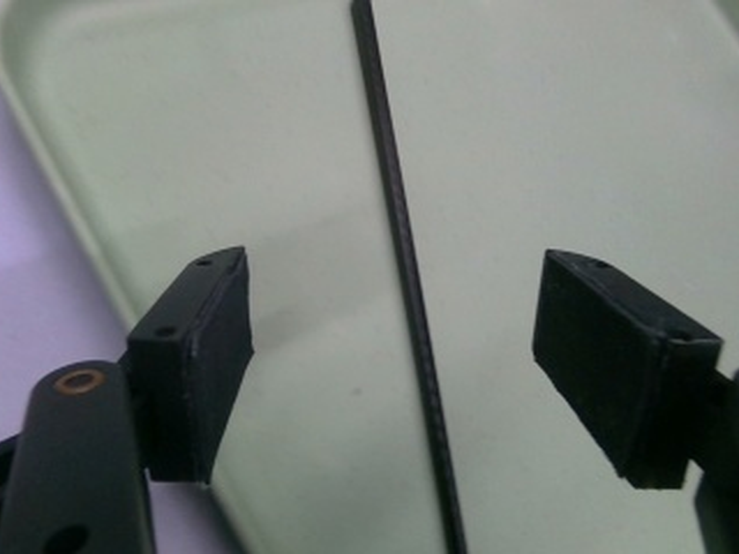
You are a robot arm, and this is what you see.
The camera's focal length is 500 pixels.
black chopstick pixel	407,252
